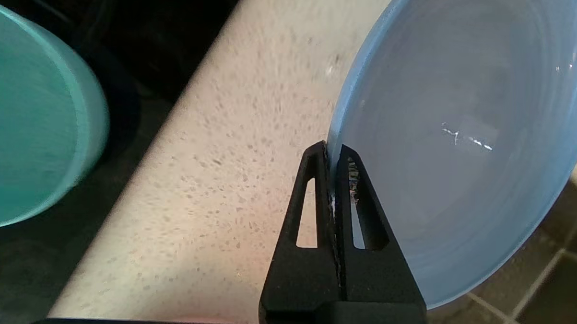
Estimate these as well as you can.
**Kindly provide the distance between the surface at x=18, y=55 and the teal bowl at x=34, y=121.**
0.04 metres

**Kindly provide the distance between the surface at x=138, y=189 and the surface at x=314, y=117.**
0.15 metres

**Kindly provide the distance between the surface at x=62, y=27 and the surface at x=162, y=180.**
0.12 metres

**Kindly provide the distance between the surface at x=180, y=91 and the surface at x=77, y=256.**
0.15 metres

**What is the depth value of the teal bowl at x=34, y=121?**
0.20 metres

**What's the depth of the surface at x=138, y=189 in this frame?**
0.23 metres

